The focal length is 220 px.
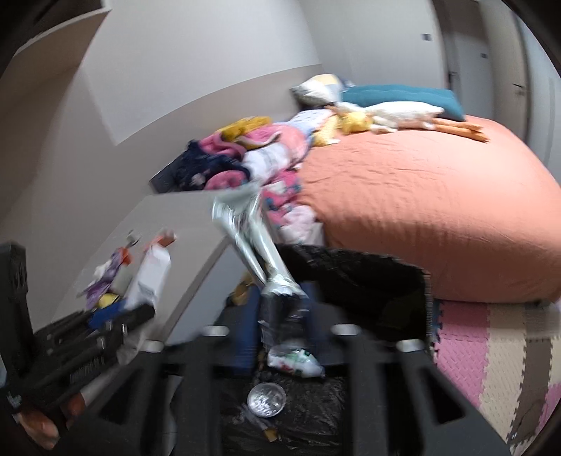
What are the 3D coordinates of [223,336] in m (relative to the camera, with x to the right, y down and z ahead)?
(-0.022, 0.039, 0.075)

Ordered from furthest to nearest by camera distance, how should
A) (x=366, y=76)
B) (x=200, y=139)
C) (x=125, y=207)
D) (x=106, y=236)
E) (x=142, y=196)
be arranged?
1. (x=366, y=76)
2. (x=200, y=139)
3. (x=142, y=196)
4. (x=125, y=207)
5. (x=106, y=236)

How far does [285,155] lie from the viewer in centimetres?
86.8

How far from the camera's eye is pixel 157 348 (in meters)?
0.063

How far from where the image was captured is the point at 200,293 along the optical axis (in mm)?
303

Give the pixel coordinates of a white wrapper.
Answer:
(294, 361)

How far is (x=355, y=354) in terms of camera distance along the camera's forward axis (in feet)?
0.205

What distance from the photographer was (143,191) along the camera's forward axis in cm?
63.6

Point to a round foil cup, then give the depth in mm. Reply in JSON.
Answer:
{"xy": [266, 400], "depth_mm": 354}

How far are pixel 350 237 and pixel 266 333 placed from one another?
2.336ft

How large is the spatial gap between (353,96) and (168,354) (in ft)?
6.252

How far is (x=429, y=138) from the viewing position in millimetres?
947

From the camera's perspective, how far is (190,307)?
285mm

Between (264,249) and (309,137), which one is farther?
(309,137)

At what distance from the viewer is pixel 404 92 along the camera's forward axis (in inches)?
47.67

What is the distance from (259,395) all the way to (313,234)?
53.8 centimetres

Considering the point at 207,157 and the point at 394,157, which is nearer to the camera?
the point at 207,157

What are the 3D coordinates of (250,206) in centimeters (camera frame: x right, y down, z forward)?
(-2.2, -2.1, 15.5)

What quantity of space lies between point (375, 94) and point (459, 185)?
44.43 inches

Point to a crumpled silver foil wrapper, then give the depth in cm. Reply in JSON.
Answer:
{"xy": [252, 246], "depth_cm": 13.9}
